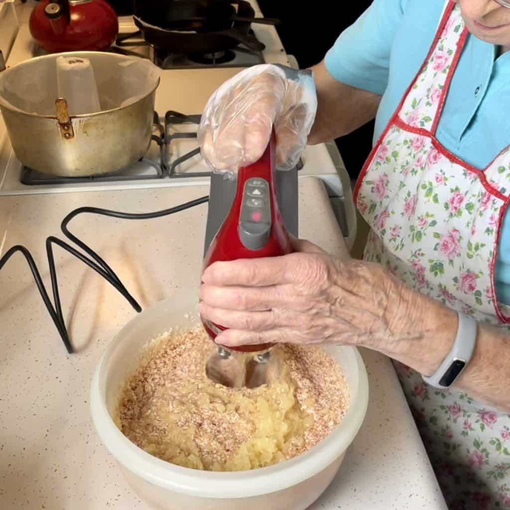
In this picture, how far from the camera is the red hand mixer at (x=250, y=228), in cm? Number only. 70
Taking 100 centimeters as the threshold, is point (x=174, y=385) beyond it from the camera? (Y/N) N
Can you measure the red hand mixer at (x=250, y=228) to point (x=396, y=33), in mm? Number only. 412
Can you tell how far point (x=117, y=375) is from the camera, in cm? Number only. 81
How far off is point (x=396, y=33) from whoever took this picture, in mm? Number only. 1014
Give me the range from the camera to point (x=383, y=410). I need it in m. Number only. 0.87
